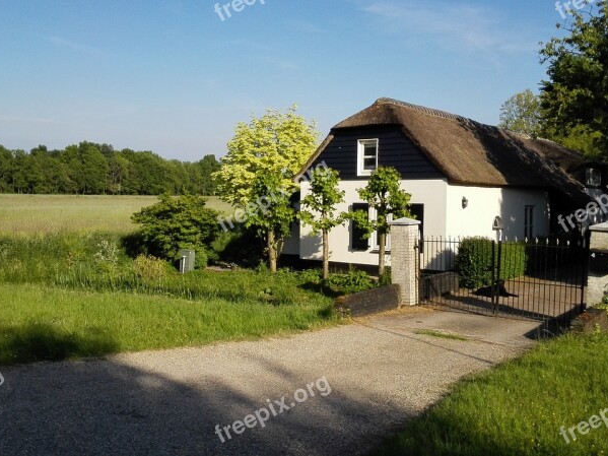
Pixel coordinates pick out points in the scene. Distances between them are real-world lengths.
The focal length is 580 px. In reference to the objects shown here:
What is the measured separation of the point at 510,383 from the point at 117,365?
523cm

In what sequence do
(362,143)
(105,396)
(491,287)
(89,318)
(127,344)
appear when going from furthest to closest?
(362,143)
(491,287)
(89,318)
(127,344)
(105,396)

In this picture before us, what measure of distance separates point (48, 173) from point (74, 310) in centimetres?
6760

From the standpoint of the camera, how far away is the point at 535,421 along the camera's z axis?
5922 mm

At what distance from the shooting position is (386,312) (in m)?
13.0

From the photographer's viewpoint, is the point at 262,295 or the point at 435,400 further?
the point at 262,295

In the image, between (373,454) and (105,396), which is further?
(105,396)

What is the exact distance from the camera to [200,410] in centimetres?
634

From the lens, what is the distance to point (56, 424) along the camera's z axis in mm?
5850

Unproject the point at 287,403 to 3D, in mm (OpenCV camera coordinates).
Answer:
(-188, 2027, 6709)

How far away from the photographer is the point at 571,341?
30.5 feet

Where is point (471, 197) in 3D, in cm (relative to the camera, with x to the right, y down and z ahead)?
(571, -104, 1991)

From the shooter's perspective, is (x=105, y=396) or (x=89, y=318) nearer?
(x=105, y=396)

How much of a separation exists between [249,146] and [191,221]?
5.19m

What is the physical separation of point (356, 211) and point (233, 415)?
487 inches

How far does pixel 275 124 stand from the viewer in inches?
1078

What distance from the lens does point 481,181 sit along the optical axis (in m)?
19.8

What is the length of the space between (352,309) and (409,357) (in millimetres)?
3112

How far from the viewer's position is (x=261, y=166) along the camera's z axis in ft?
85.7

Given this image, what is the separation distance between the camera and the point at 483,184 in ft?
65.9

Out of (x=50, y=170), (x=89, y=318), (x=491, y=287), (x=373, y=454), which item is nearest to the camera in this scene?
(x=373, y=454)

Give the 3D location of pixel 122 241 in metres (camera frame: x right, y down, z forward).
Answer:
(-7.79, 0.56, 24.82)

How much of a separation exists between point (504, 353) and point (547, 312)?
4.97 meters
